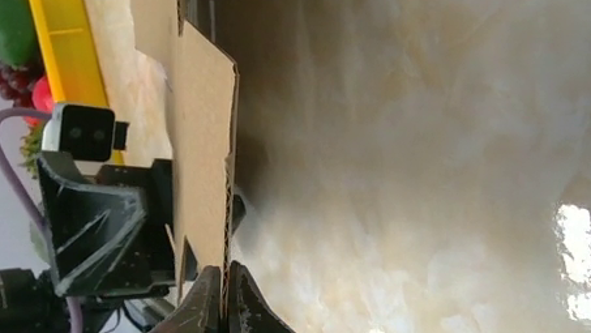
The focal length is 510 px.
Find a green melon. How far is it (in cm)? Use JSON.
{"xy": [7, 22], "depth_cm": 57.6}
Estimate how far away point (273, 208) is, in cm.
30.9
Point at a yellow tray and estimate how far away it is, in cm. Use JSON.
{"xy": [59, 11], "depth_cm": 59.3}
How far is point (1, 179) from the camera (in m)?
0.819
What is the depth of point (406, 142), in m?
0.198
